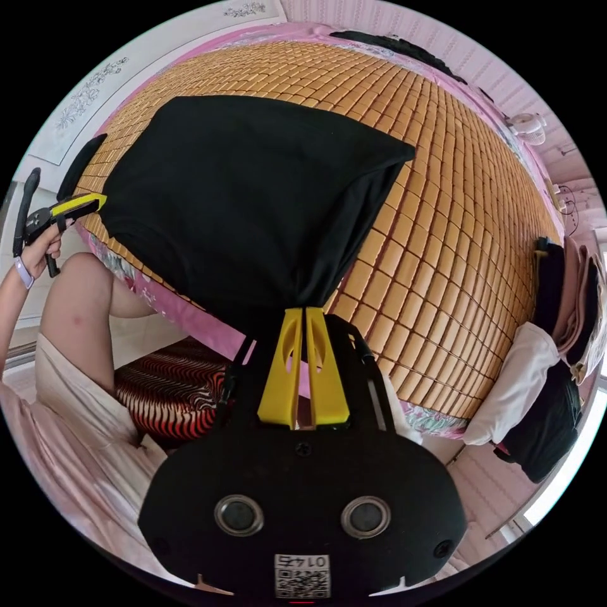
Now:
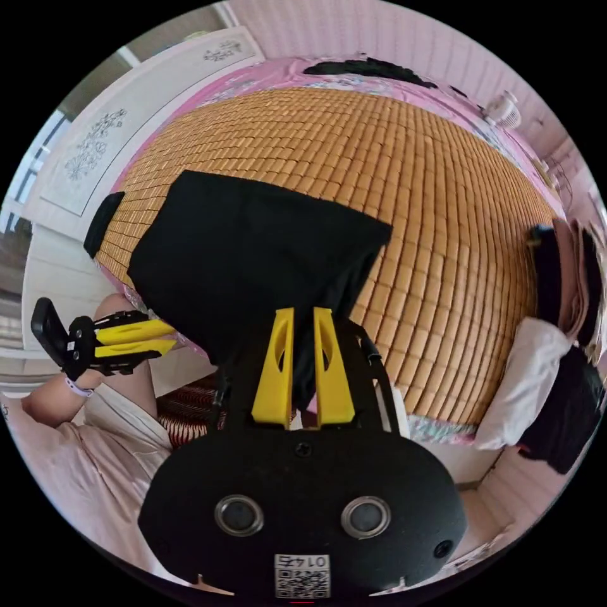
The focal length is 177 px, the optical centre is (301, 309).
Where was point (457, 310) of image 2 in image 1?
[475, 298]
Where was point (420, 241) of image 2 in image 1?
[450, 215]
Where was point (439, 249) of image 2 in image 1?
[467, 230]
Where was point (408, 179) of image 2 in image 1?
[440, 151]
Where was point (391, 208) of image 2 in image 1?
[423, 172]
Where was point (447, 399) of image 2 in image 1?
[452, 391]
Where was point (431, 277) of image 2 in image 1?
[458, 257]
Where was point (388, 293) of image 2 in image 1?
[415, 261]
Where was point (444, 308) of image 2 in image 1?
[466, 293]
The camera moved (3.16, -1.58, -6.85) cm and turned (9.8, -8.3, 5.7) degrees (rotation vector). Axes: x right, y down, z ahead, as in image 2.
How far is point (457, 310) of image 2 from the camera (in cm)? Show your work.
Same point in image 1: (475, 298)
Lens distortion: too large to triangulate
Estimated depth ≈ 21.2 cm
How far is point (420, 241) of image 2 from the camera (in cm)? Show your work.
Same point in image 1: (450, 215)
Lens distortion: too large to triangulate
Estimated depth ≈ 23.5 cm
